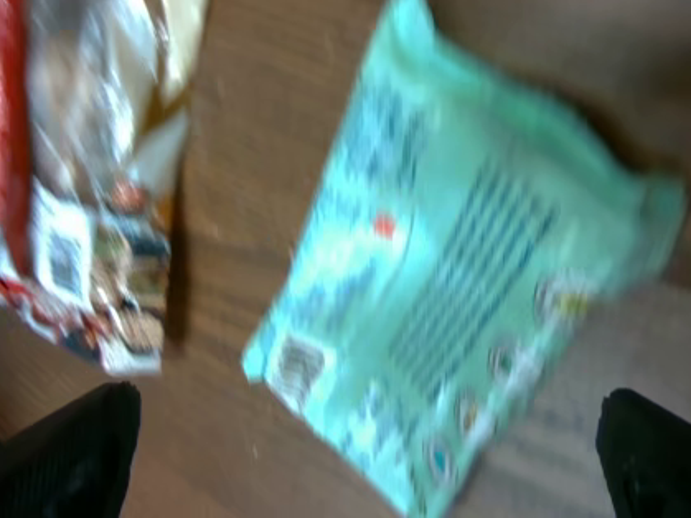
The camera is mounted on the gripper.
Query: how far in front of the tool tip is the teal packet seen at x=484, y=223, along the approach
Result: Approximately 2.4 cm.
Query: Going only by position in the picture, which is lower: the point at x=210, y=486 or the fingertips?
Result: The point at x=210, y=486.
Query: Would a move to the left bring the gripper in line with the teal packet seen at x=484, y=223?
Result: No.
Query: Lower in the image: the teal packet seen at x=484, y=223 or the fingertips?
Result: The fingertips.
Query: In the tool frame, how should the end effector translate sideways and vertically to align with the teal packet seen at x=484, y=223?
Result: 2.2 cm to the right / 2.6 cm up.
